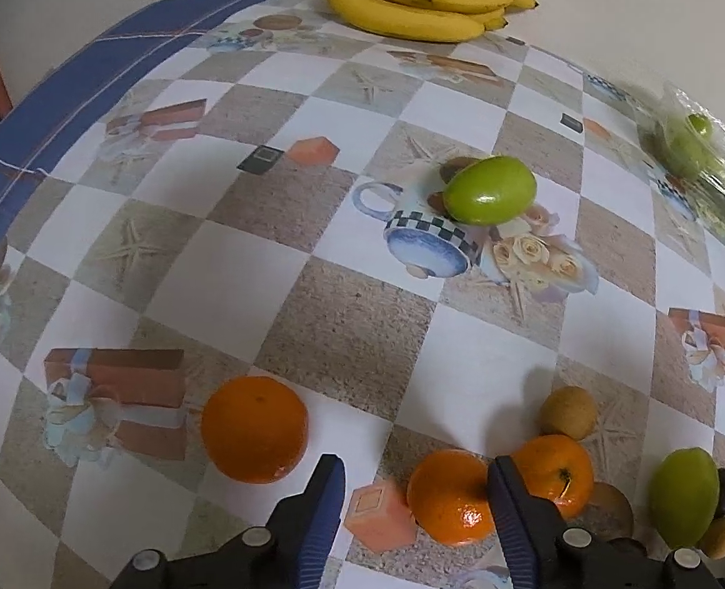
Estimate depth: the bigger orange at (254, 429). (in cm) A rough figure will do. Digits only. 12
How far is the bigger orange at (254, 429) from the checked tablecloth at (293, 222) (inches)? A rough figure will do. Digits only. 5
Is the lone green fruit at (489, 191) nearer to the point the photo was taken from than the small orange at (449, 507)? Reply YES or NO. NO
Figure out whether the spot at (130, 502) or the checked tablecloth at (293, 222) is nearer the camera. spot at (130, 502)
